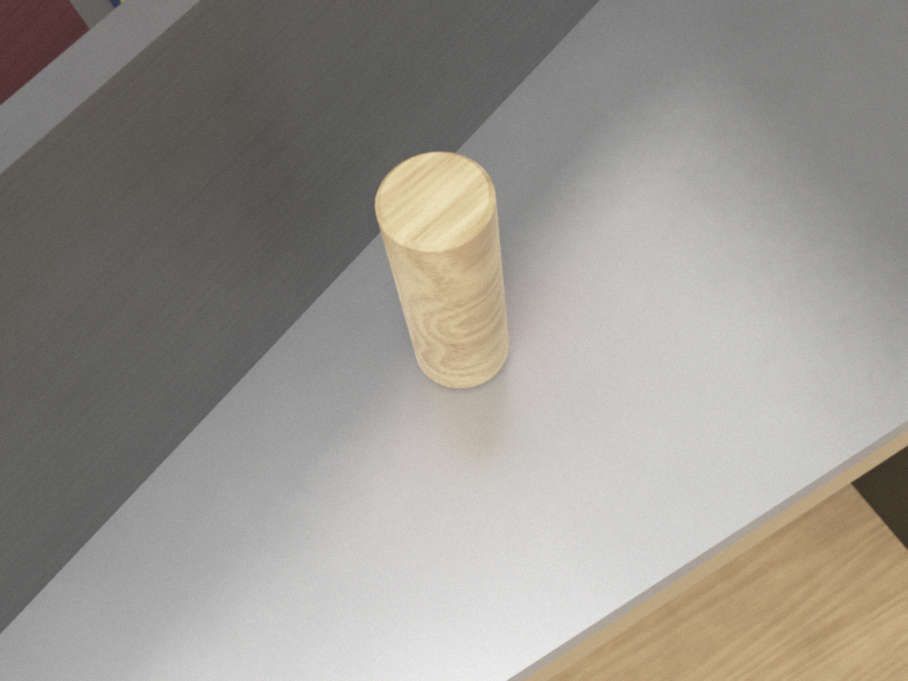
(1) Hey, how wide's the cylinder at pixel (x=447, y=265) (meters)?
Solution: About 0.026m
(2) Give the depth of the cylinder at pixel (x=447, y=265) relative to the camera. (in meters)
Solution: About 0.227m
